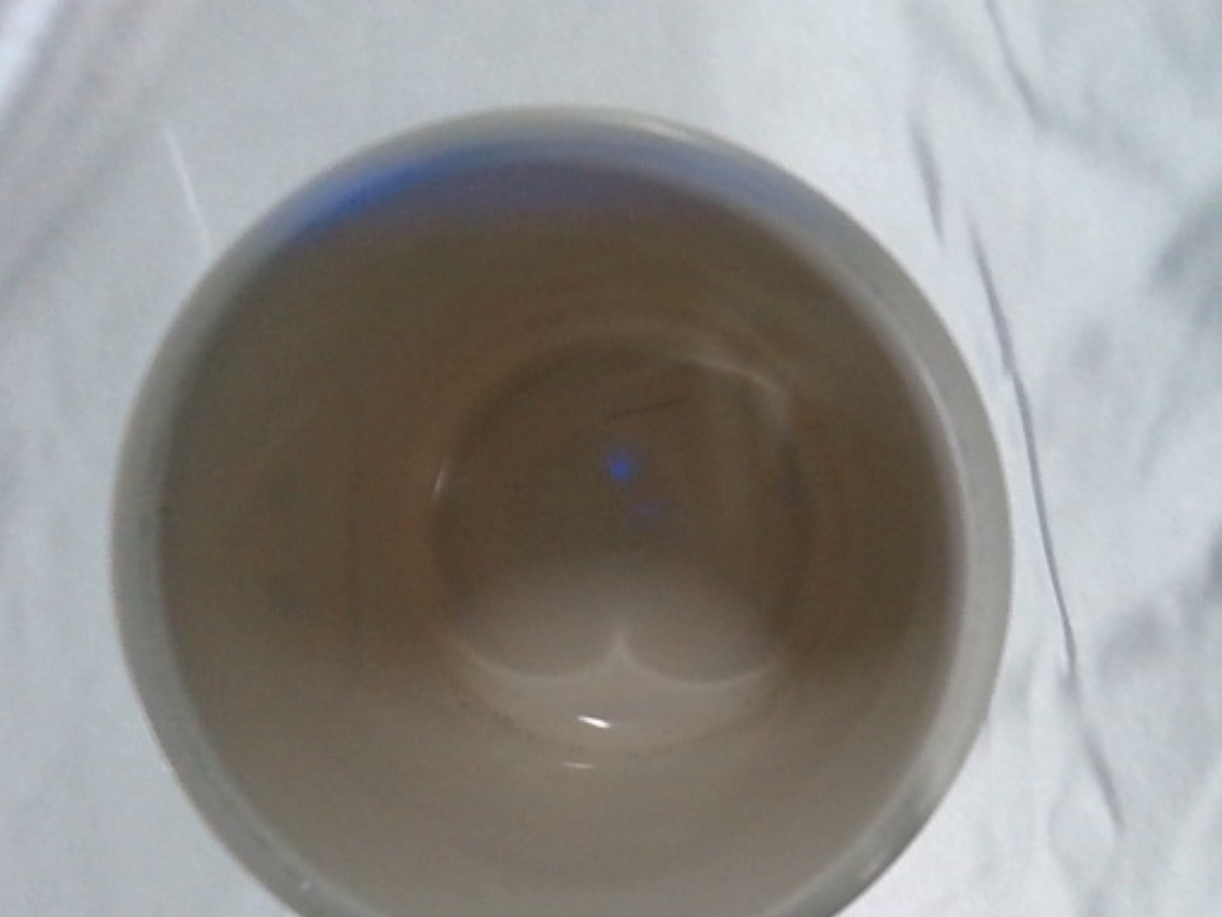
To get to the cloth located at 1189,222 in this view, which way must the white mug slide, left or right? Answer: Right
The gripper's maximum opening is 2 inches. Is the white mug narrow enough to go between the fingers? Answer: No
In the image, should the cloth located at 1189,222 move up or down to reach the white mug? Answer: Down
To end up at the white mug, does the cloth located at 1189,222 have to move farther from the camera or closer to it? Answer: Closer
